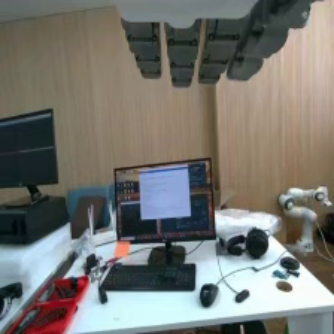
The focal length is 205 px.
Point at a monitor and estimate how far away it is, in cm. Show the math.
Pixel: (164, 202)
Edges: (117, 213), (213, 208)
Span in pixels = √((213 - 117)² + (213 - 208)²) = 96 px
Physical span ≈ 53.4 cm
Distance = focal length · physical span / span in pixels = 205 · 53.4 / 96 = 114.0 cm
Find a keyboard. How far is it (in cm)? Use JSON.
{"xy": [149, 277], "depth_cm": 96.4}
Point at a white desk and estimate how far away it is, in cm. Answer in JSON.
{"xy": [233, 309], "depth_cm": 76.3}
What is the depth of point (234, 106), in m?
2.56
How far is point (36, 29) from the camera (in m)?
2.70
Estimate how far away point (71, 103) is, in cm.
275.5
